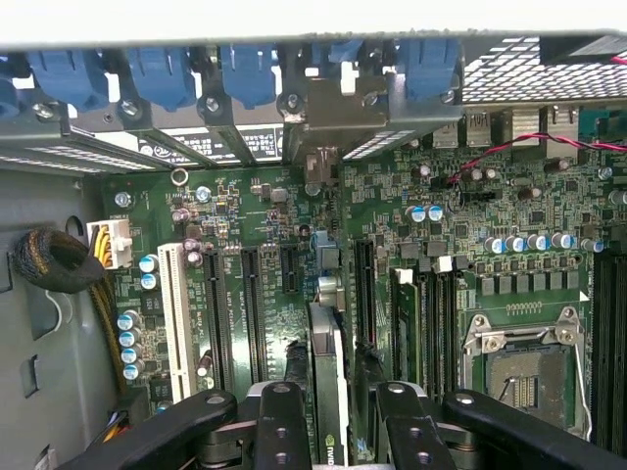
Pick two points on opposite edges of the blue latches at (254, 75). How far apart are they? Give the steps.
Real size ≈ 1.2 cm
Edges: (222, 77), (274, 75)
Size in the image = √((274 − 222)² + (77 − 75)²) = 52 px
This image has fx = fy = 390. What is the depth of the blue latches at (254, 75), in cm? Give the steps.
Distance = focal length × real size / size in the image = 390 × 1.2 / 52 = 9.0 cm
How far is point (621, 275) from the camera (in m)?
0.225
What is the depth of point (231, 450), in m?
0.091
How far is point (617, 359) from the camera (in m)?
0.231
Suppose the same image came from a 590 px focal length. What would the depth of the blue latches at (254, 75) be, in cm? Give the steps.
Distance = focal length × real size / size in the image = 590 × 1.2 / 52 = 13.6 cm
